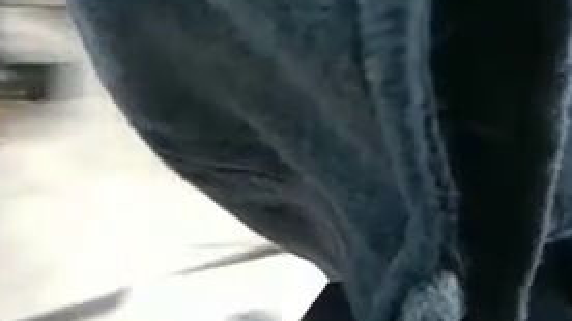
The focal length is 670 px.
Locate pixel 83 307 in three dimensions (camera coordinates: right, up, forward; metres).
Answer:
(-0.643, -0.472, 2.153)

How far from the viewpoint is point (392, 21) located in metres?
0.073

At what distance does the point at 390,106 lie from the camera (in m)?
0.075

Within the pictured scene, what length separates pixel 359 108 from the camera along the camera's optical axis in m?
0.079

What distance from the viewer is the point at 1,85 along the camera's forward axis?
3.497 meters

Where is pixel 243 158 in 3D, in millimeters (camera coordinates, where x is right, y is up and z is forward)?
(-6, 0, 103)

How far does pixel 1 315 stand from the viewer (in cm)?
202.9

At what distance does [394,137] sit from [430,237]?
0.040ft

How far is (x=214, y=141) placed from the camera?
0.103 metres

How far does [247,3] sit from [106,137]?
3.539 metres

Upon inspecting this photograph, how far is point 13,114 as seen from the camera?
137.19 inches

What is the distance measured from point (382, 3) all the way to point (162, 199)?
299.2 centimetres

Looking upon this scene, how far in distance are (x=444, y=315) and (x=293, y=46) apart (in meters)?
0.036

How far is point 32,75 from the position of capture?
3.651 metres

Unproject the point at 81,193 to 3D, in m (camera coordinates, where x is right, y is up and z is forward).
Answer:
(-0.858, -0.143, 2.878)

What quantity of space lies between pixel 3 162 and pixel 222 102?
3123mm

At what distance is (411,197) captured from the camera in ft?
0.252

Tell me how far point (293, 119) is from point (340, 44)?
0.048 feet
